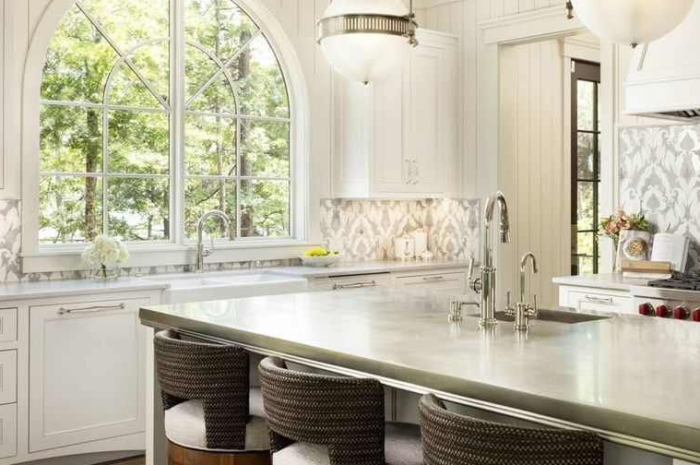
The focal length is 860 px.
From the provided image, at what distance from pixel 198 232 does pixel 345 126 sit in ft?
4.68

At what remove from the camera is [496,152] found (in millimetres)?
6288

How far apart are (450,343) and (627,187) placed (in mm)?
3114

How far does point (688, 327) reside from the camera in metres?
2.81

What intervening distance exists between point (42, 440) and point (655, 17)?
3.64m

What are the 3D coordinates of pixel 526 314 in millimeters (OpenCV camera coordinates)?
(577, 266, 2770)

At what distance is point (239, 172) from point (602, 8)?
402 cm

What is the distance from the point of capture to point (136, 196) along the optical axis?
5.50 metres

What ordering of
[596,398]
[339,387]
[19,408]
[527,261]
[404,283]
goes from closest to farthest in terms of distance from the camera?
1. [596,398]
2. [339,387]
3. [527,261]
4. [19,408]
5. [404,283]

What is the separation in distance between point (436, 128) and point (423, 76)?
0.41 metres

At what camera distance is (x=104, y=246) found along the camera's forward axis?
4.99 metres

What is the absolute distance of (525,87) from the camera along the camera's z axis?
22.5ft

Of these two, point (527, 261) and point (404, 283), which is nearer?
point (527, 261)

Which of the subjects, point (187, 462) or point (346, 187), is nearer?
point (187, 462)

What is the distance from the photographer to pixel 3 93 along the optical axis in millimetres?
4797

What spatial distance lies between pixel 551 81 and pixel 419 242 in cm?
173

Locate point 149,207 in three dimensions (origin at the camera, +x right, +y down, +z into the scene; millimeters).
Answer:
(-1251, -164, 5540)

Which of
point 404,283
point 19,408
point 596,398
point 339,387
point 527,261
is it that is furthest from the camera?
point 404,283

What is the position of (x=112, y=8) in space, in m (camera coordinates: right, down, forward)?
(-1.45, -1.38, 5.38)

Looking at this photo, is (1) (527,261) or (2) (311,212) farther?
(2) (311,212)

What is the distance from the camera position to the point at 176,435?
2856mm

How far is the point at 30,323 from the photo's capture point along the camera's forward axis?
4.42 metres

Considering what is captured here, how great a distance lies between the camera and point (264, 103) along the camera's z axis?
239 inches
